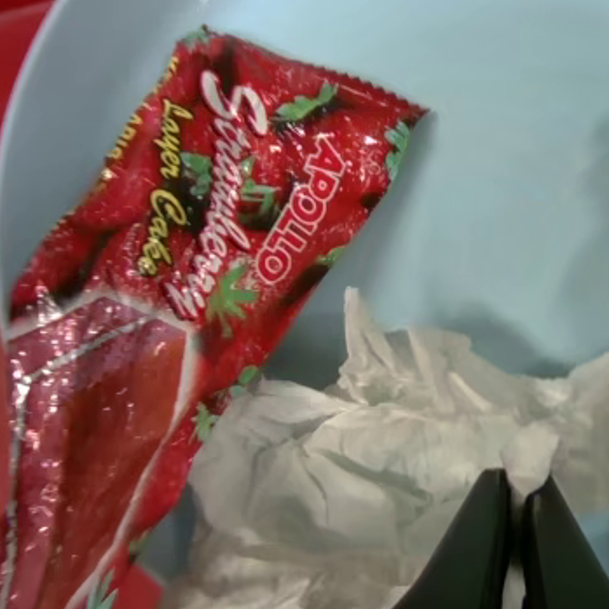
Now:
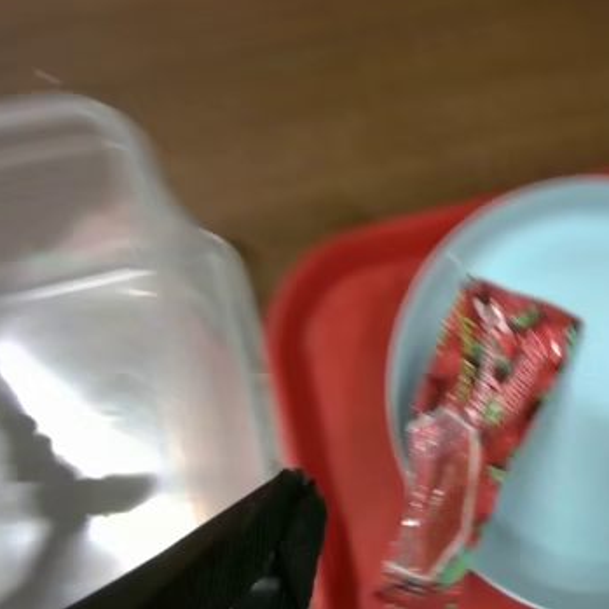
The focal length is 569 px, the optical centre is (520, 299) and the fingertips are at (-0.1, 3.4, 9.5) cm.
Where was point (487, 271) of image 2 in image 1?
[231, 15]
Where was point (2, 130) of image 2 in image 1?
out of view
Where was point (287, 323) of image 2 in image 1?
out of view
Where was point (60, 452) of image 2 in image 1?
out of view
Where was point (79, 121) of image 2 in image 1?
out of view
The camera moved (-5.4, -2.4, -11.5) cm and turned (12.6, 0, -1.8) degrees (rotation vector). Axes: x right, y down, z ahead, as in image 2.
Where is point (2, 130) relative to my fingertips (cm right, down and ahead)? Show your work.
Match in image 1: out of view, so can't triangulate
Depth ≈ 15.3 cm
Right of the camera ≈ -14.1 cm
Down from the camera ≈ -4.6 cm
Offset = (right, down, depth) − fingertips = (-14.1, -4.6, 15.3) − (-0.1, 3.4, 9.5) = (-14.0, -8.0, 5.8) cm
If I closed now, would that point be between the fingertips? no
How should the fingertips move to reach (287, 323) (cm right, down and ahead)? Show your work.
Match in image 1: out of view, so can't triangulate
Depth ≈ 23.6 cm
Right of the camera = (x − centre x) × depth / focal length = (287 − 520) × 23.6 / 569 = -9.7 cm
Down from the camera = (y − centre y) × depth / focal length = (323 − 299) × 23.6 / 569 = 1.0 cm
Offset = (right, down, depth) − fingertips = (-9.7, 1.0, 23.6) − (-0.1, 3.4, 9.5) = (-9.6, -2.4, 14.1) cm
If I closed now, would that point be between the fingertips? no
